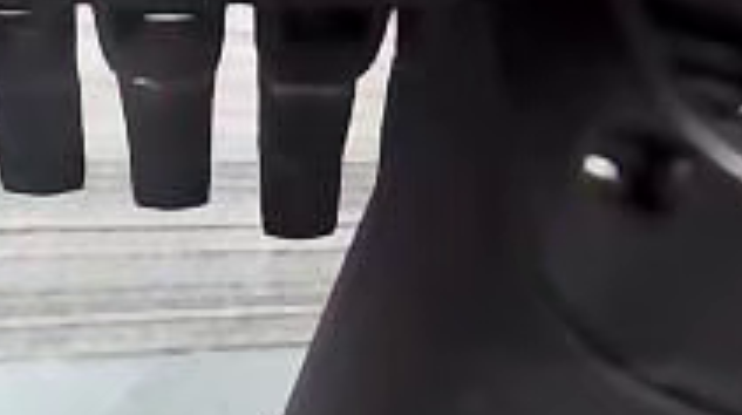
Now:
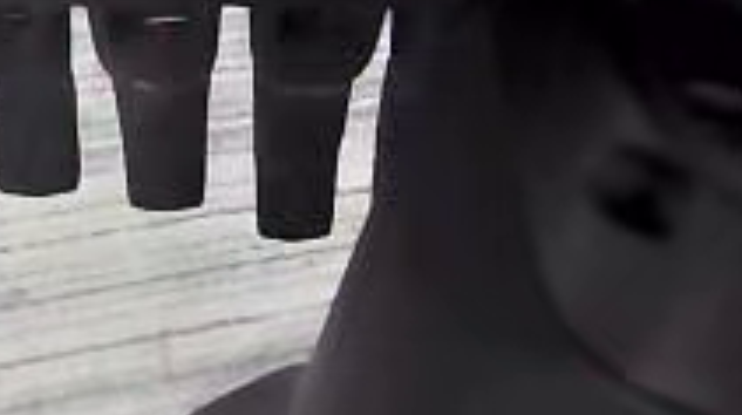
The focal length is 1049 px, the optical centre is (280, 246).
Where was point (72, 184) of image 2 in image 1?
on the gripper
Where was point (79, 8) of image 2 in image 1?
on the gripper
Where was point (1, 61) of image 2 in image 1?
on the gripper
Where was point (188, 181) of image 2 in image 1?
on the gripper
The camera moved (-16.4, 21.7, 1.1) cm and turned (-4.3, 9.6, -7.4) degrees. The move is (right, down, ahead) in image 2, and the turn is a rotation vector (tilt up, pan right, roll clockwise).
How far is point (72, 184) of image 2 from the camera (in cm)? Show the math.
Same point in image 1: it moves with the camera, so can't triangulate
Estimated depth ≈ 6.2 cm
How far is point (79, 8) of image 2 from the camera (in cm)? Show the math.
Same point in image 1: it moves with the camera, so can't triangulate
Estimated depth ≈ 6.2 cm
